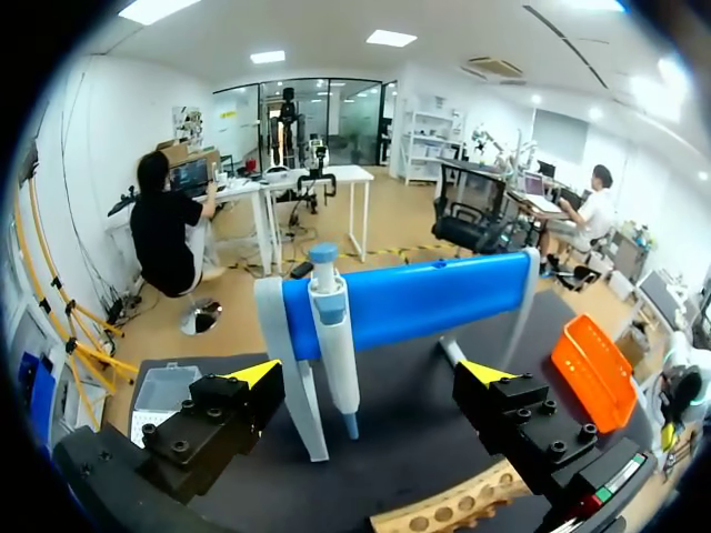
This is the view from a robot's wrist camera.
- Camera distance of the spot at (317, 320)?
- The spot at (317, 320) sits about 5.8 in away.
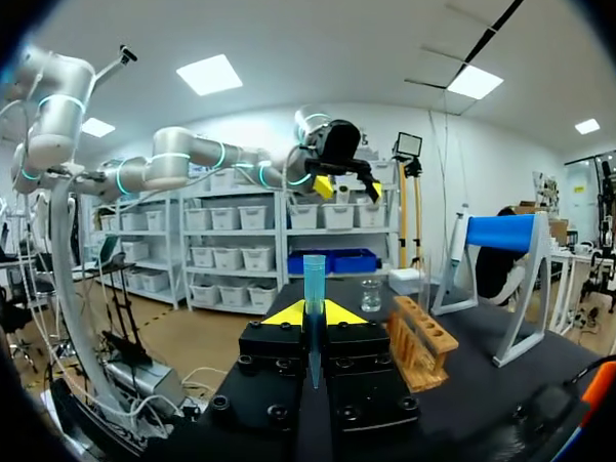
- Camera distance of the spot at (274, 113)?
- The spot at (274, 113) sits about 101.7 in away.
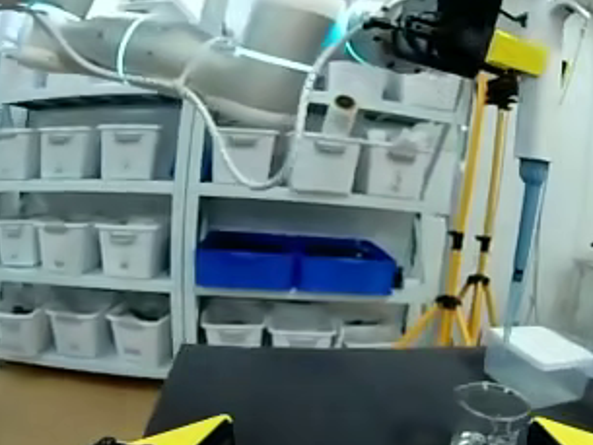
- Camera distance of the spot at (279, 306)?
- The spot at (279, 306) sits about 77.5 in away.
